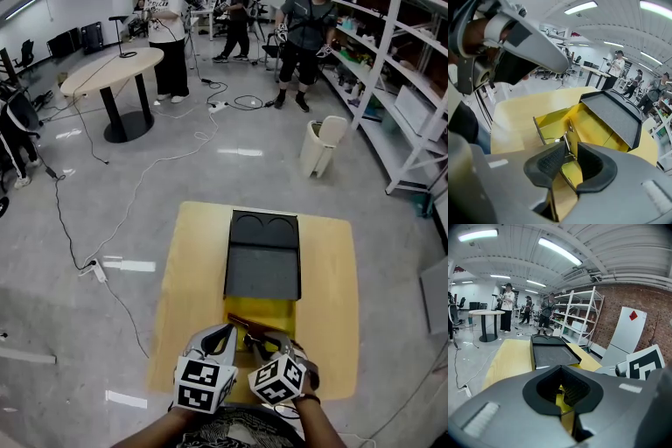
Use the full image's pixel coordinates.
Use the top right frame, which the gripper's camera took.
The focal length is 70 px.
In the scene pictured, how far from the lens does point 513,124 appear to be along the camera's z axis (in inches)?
33.68

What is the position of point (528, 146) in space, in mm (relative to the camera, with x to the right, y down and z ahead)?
(-358, 379, 679)

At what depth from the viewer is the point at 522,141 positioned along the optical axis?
0.709m

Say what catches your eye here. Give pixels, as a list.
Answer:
- open yellow box-shaped container (549,123)

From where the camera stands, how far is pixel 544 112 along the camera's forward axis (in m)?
1.067

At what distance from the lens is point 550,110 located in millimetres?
1088

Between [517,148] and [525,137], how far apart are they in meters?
0.154

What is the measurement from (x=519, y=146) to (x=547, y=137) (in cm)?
33.3

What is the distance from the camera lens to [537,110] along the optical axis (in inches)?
42.60

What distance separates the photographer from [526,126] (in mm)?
857

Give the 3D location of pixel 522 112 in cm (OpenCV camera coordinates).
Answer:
(-60.5, 1.0, 102.5)

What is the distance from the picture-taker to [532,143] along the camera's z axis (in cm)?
70.5

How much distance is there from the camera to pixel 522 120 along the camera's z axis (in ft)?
3.005

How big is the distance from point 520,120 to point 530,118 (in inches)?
5.87
